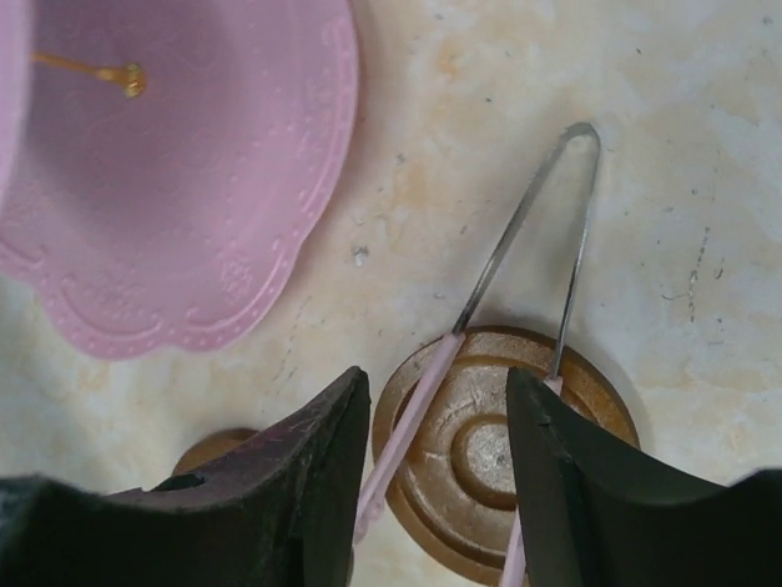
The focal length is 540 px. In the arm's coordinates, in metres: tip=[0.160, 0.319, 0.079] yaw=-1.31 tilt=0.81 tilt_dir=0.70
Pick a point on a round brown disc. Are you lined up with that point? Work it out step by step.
Round brown disc: pixel (449, 496)
Where the gripper would land if lowered straight down: (507, 336)
Gap right in the image ≈ -0.024 m
Gap up in the image ≈ -0.071 m
Image right, in the arm's axes = (cos(yaw), sin(yaw)) = (cos(-1.31), sin(-1.31)) = (0.258, -0.966)
Image up, in the arm's axes = (-sin(yaw), cos(yaw)) = (0.966, 0.258)
Move = gap right · image right + gap up · image up = -0.024 · (0.258, -0.966) + (-0.071) · (0.966, 0.258) = (-0.075, 0.005) m
New position = tip + move = (0.160, 0.319) + (-0.075, 0.005) = (0.085, 0.324) m
Distance to move = √((-0.075)² + 0.005²) = 0.075 m
Lined up (within 0.02 m)? 0.075 ≥ 0.02, so no
